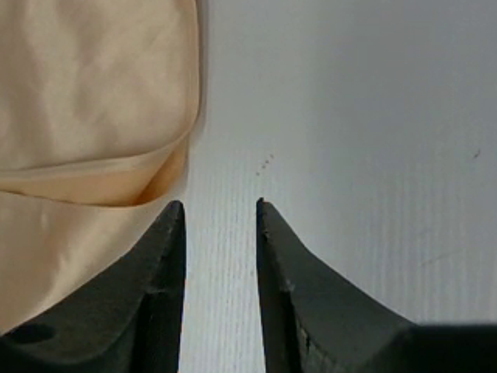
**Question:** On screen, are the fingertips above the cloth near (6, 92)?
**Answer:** No.

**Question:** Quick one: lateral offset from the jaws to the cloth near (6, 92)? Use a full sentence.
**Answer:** With respect to the gripper tips, the lateral displacement of the cloth is 13.9 centimeters left.

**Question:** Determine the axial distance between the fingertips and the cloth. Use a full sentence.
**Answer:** Counting only the direction the gripper points, the cloth is ahead of the jaw tips by 19.1 centimeters.

